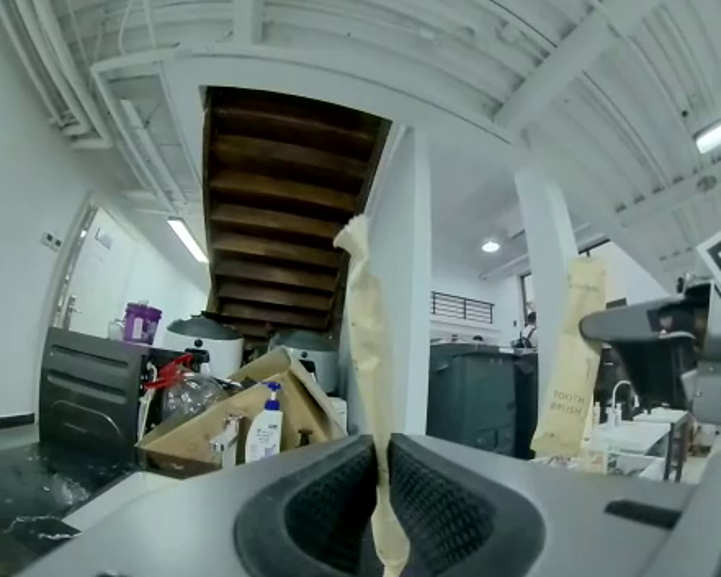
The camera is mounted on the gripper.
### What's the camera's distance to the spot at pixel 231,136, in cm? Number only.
158.4

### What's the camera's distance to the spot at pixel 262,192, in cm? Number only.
178.9

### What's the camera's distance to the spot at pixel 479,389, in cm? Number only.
105.9

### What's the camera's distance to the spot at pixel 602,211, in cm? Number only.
178.4

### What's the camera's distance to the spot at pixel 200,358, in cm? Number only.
125.9

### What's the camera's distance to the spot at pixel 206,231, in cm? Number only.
190.7

